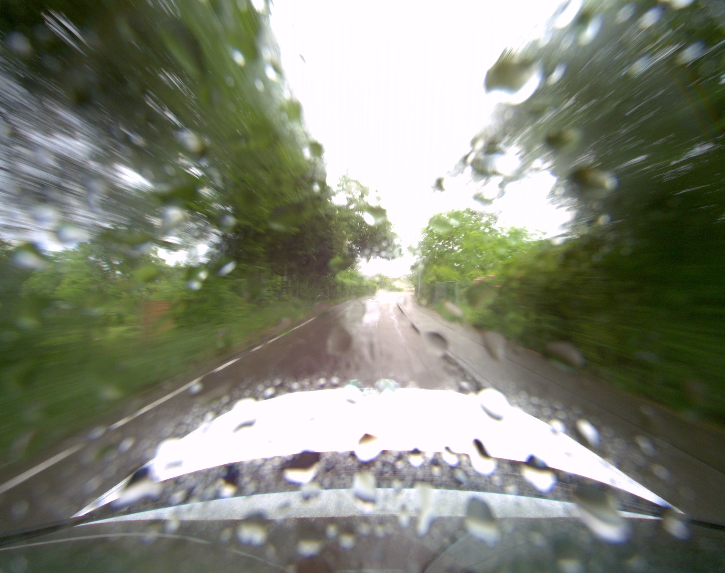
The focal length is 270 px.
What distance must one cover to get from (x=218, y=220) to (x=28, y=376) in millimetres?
4615

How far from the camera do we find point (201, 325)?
20.3 ft

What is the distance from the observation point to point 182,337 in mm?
5748

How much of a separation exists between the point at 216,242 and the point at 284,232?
1.85 m

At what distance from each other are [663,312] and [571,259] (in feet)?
5.89

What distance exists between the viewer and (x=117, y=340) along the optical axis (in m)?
4.34

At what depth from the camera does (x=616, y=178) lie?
2.88 metres

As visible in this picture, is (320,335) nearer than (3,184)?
No

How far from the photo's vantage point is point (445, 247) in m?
27.8

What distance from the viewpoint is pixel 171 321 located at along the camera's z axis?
5.76 metres

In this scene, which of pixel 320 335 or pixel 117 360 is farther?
pixel 320 335

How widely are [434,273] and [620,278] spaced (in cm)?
1305

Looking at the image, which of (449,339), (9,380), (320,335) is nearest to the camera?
(9,380)

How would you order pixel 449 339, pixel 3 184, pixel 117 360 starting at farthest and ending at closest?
1. pixel 449 339
2. pixel 117 360
3. pixel 3 184

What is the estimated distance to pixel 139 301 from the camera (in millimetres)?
4976

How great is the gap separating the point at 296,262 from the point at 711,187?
40.3 feet

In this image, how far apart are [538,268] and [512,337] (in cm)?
171

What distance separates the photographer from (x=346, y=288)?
84.2 ft

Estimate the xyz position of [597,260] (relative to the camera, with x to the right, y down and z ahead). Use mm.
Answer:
(3374, -352, 3982)

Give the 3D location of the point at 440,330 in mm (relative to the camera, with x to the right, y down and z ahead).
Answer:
(2182, 1333, 8112)

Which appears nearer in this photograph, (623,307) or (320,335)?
(623,307)

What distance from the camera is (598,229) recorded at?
4190 mm

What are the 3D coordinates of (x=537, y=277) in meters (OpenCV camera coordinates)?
(3.42, -0.14, 5.45)
